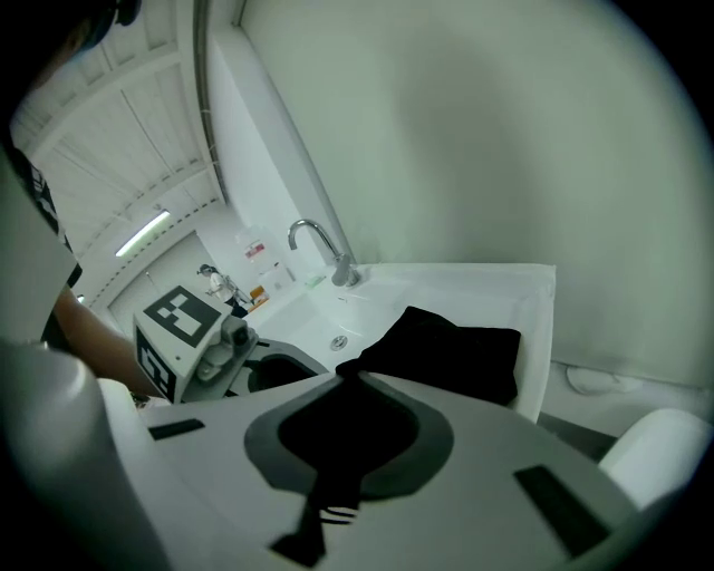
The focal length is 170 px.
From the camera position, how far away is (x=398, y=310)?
0.362 m

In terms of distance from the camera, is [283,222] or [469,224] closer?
[469,224]

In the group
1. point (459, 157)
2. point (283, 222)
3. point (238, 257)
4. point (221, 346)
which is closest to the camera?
point (221, 346)

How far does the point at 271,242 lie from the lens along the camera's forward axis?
4.783 feet

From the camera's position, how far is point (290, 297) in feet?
2.467

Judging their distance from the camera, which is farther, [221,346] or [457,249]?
[457,249]

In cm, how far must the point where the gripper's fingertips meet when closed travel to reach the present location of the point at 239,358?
11.1

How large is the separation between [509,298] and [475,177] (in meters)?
0.256

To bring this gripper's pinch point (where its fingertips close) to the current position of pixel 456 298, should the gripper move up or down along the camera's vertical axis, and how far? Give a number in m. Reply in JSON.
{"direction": "up", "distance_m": 0.030}

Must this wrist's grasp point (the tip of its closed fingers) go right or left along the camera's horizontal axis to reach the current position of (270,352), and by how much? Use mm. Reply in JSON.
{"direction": "left", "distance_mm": 86}

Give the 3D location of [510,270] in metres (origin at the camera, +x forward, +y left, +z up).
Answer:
(0.232, -0.267, 0.028)

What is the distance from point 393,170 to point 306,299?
0.611 m

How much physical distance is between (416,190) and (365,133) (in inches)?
8.97

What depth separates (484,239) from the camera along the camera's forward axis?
13.43 inches

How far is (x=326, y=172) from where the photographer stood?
1.990ft

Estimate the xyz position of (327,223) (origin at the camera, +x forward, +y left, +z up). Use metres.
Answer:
(0.731, 0.132, 0.287)

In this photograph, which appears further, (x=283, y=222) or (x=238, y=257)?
(x=238, y=257)

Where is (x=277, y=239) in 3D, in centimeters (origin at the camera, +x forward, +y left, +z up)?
(125.0, 63.5, 38.1)

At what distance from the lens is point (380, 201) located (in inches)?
19.96

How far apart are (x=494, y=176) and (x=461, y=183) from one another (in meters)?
0.075

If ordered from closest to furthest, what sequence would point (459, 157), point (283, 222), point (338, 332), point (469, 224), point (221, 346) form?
point (221, 346), point (459, 157), point (469, 224), point (338, 332), point (283, 222)

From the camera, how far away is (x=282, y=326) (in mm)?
696

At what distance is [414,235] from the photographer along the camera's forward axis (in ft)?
1.619

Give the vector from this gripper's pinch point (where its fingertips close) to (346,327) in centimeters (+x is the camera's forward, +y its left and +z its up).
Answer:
(48.4, 2.9, -9.2)

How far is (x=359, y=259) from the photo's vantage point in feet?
2.645

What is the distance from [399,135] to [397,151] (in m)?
0.041

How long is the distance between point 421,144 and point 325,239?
0.361 metres
